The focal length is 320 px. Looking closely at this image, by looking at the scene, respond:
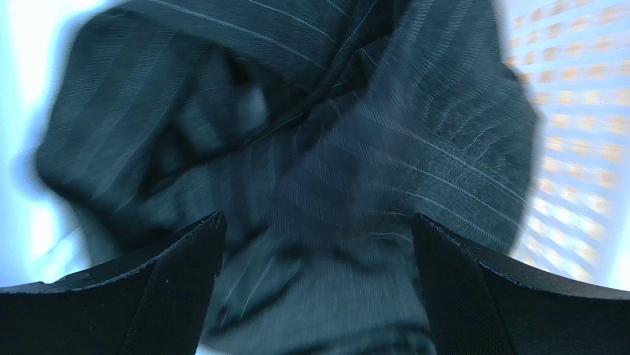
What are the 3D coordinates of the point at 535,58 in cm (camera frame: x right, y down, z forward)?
(13.8, -7.8, 20.1)

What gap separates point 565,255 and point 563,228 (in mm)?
21

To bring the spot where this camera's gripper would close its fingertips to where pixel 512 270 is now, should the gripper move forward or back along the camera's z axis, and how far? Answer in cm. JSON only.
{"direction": "back", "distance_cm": 6.6}

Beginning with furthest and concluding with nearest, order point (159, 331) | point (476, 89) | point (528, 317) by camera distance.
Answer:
point (476, 89) > point (159, 331) > point (528, 317)

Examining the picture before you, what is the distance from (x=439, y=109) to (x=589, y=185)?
11.7 centimetres

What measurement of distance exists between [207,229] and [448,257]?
0.290 ft

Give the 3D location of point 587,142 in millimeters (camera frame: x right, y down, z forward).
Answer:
(176, -25, 207)

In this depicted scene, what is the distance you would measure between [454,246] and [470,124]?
0.129 m

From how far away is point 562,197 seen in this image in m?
0.217

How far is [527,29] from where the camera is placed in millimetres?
198

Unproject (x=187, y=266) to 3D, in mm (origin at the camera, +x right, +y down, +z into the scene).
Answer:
(-43, 28, 105)

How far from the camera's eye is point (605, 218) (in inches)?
8.49

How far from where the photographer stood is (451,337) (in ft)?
0.336

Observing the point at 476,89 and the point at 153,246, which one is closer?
the point at 153,246

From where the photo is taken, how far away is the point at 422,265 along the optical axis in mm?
132

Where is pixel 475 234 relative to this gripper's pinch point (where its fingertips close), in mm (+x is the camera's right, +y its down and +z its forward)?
(106, 18, 66)

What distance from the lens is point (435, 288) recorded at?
4.57 inches

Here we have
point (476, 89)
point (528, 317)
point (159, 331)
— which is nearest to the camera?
point (528, 317)

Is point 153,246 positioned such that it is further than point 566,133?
No

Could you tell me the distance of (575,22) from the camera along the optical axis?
0.194 m

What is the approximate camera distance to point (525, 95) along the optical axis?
20.5 centimetres

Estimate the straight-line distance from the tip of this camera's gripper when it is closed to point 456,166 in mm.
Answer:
110

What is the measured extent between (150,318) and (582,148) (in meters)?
0.258

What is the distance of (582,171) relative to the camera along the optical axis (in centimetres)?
21.1

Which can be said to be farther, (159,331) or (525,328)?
(159,331)

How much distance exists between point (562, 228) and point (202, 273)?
238 mm

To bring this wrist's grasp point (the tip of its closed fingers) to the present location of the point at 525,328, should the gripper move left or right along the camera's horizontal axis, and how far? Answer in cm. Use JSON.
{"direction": "right", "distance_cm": 4.4}
